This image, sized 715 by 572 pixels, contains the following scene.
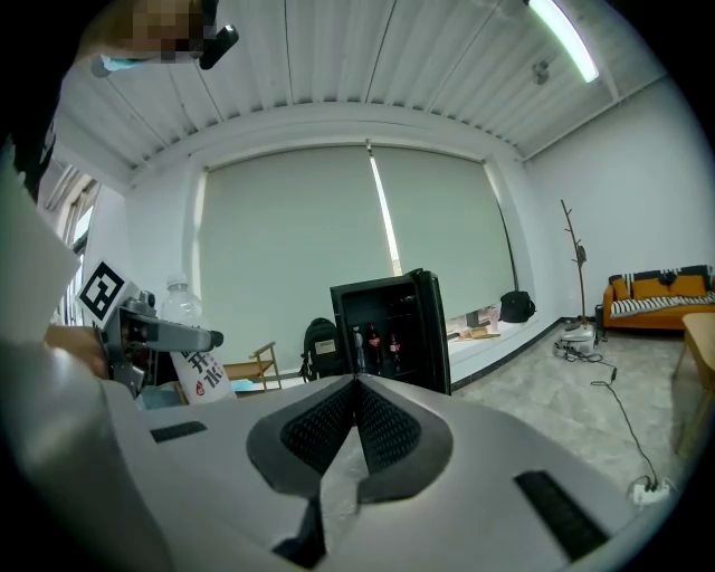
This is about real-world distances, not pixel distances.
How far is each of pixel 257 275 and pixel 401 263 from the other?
1.268 m

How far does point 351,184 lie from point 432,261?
1098 millimetres

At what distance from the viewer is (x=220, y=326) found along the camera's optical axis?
3.917 ft

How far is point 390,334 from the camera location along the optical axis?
94.8 cm

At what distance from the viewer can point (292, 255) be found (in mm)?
1353

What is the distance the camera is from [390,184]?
1571 mm

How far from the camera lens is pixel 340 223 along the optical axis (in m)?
1.446

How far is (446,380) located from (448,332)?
1.197m

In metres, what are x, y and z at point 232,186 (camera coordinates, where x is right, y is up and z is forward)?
(-1.248, 0.998, 1.300)

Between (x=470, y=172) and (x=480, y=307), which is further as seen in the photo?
(x=470, y=172)

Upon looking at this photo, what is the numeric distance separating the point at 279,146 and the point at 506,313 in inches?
123.99

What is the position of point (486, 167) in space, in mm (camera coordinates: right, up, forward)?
(2029, 1901, 1965)

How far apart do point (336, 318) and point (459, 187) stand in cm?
222.3

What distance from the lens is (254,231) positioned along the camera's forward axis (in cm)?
131.1

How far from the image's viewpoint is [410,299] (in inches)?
29.05

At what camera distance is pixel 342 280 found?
141.2cm

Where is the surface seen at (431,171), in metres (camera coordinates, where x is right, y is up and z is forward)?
(0.870, 1.373, 1.695)

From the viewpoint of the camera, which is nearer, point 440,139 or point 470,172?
point 440,139

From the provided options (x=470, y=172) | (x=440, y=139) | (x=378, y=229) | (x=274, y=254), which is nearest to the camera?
(x=274, y=254)

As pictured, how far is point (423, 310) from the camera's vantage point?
68.2 cm

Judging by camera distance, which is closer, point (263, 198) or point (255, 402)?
point (255, 402)

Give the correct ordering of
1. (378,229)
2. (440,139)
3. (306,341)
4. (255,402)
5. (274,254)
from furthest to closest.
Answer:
(440,139) > (378,229) > (274,254) > (306,341) > (255,402)

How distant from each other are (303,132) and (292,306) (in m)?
1.732
